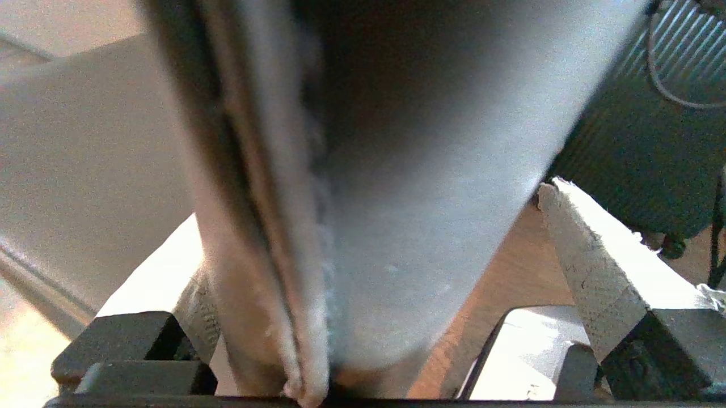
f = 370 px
Quick one: depth of pixel (516, 241), in millimetres? Answer in a sentence.
The picture puts pixel (516, 241) at a depth of 1020mm.
In this picture, how far from the camera is pixel (599, 194), in millimetres? Answer in a sentence.
From where the picture was taken, pixel (599, 194) is about 913mm away.
Pixel (631, 141) further away than pixel (21, 23)?
No
Would you say pixel (51, 40) lies more than 2000mm from where the camera is?
No
